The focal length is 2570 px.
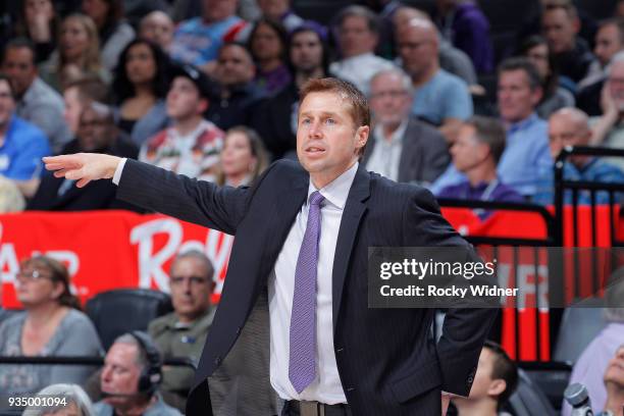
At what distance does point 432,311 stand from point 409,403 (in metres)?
0.39

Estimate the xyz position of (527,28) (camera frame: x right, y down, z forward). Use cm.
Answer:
(201, -168, 2402)

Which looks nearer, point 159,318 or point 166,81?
point 159,318

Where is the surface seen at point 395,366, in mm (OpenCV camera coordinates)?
(246, 470, 7629)

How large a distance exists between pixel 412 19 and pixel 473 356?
14.1 metres

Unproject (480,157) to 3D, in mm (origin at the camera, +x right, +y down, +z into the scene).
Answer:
(1084, -324, 16531)

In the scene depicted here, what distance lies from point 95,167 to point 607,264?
12.1ft

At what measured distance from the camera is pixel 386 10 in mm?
24187

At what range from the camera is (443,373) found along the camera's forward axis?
761cm

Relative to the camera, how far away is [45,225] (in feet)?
56.1

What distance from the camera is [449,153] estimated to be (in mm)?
18219

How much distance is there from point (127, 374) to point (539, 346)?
2761 mm

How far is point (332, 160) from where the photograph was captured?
7.67 meters

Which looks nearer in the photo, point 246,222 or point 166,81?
point 246,222

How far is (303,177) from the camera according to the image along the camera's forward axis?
804 cm

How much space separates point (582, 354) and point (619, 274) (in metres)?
2.16

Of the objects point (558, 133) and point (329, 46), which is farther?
point (329, 46)

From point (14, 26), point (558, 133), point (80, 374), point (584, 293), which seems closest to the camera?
point (584, 293)

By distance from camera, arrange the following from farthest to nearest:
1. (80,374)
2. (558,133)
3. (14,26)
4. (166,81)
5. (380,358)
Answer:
(14,26), (166,81), (558,133), (80,374), (380,358)

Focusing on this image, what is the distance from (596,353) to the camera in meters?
12.3

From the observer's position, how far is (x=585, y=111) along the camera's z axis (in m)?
20.6

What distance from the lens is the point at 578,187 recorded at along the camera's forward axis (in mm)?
14375

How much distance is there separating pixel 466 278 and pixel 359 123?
57cm
